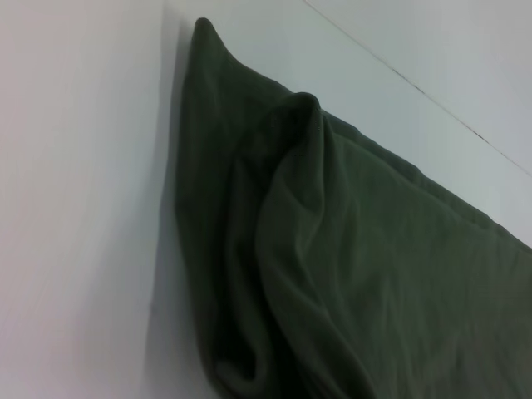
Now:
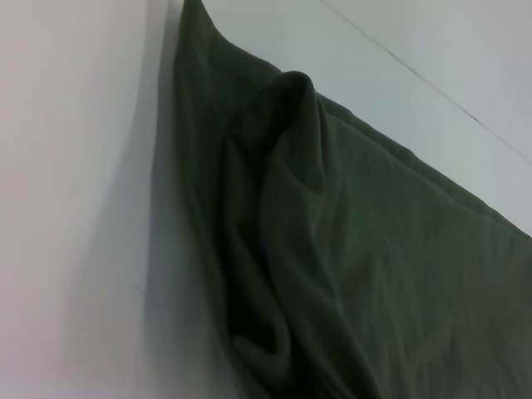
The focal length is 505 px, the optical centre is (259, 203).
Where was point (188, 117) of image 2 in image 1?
[198, 137]
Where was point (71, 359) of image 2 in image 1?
[85, 376]
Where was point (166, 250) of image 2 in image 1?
[177, 268]
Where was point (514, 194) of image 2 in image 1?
[518, 209]
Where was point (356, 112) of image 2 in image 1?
[361, 130]
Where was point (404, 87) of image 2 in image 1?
[408, 104]
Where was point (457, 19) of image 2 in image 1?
[461, 36]
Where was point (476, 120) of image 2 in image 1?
[480, 136]
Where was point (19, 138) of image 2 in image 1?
[36, 159]
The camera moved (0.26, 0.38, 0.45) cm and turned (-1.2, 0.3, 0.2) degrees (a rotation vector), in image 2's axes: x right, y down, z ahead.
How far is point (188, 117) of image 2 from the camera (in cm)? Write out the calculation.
Match in image 1: (198, 137)
Lens distortion: small
Without the rotation = (198, 137) rotated by (1.2, -0.3, -0.2) degrees = (195, 126)
Parallax in y = 126 − 117 = 9 px, too small to triangulate
Depth by eye ≈ 23.5 cm
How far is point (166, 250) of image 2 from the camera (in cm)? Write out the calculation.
Match in image 1: (177, 268)
Lens distortion: small
Without the rotation = (177, 268) rotated by (1.2, -0.3, -0.2) degrees = (175, 258)
Parallax in x = 175 − 166 = 9 px, too small to triangulate
Depth by eye ≈ 21.7 cm
